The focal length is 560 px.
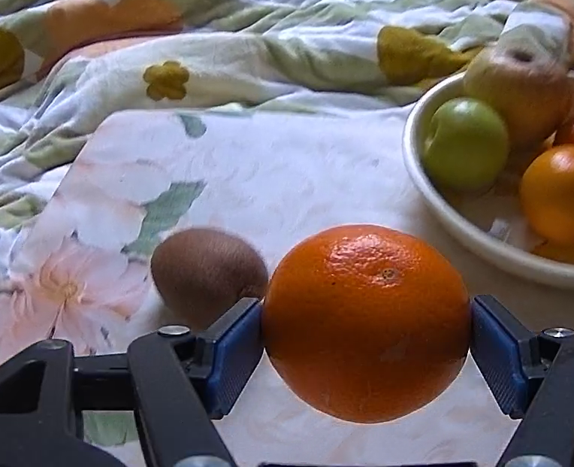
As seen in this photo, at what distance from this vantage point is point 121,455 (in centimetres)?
23.4

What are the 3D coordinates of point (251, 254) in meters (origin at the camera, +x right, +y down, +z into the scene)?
(-0.017, 0.010, 0.273)

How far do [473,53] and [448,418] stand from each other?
699 millimetres

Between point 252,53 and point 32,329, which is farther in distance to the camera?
point 252,53

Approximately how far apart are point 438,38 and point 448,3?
12.0 cm

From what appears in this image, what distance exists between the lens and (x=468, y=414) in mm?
234

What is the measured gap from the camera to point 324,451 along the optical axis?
0.756 feet

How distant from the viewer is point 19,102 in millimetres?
814

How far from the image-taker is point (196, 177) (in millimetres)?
362

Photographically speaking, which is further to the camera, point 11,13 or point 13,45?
point 11,13

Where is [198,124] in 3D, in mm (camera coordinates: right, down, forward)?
(-66, -78, 403)

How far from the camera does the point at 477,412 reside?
0.234m

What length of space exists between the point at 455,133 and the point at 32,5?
36.70 inches

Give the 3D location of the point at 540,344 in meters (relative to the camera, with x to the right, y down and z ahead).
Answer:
(0.048, 0.023, 0.100)

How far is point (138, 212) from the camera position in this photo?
34.2cm

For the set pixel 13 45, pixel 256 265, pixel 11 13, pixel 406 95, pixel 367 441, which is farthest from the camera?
pixel 11 13

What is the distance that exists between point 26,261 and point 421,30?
0.751 m

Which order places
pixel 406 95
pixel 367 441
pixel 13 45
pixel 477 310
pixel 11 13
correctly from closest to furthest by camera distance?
pixel 477 310
pixel 367 441
pixel 406 95
pixel 13 45
pixel 11 13

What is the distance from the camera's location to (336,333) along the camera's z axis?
0.126 meters

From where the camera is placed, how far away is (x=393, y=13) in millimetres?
904

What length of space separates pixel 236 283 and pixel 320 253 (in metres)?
0.128

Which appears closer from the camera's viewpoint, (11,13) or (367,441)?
(367,441)

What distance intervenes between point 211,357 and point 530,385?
0.204ft
